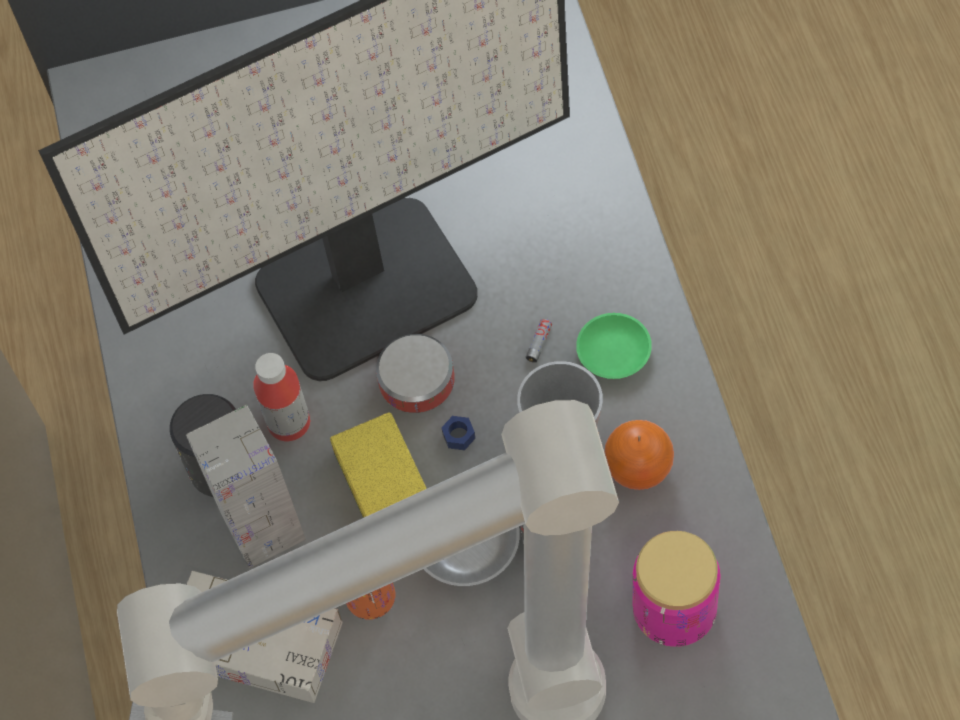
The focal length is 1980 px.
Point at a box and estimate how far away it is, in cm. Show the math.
Position in the image: (247, 485)
Endpoints: (216, 502), (280, 470)
Size in pixels = √((280 − 216)² + (502 − 470)²) = 72 px
Actual size ≈ 7.1 cm
Depth = focal length × actual size ÷ size in pixels = 1980 × 7.1 ÷ 72 = 195.2 cm
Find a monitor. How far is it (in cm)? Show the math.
Position in the image: (315, 170)
Endpoints: (108, 300), (568, 85)
Size in pixels = √((568 − 108)² + (300 − 85)²) = 508 px
Actual size ≈ 54.0 cm
Depth = focal length × actual size ÷ size in pixels = 1980 × 54.0 ÷ 508 = 210.5 cm
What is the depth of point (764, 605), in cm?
205.4
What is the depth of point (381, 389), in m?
2.179
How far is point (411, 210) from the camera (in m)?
2.302
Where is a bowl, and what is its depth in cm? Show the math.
Position in the image: (614, 345)
Endpoints: (576, 346), (651, 346)
Size in pixels = 651 − 576 = 75 px
Actual size ≈ 8.3 cm
Depth = focal length × actual size ÷ size in pixels = 1980 × 8.3 ÷ 75 = 219.1 cm
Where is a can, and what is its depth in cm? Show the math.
Position in the image: (415, 373)
Endpoints: (406, 335), (423, 411)
Size in pixels = √((423 − 406)² + (411 − 335)²) = 78 px
Actual size ≈ 8.9 cm
Depth = focal length × actual size ÷ size in pixels = 1980 × 8.9 ÷ 78 = 225.9 cm
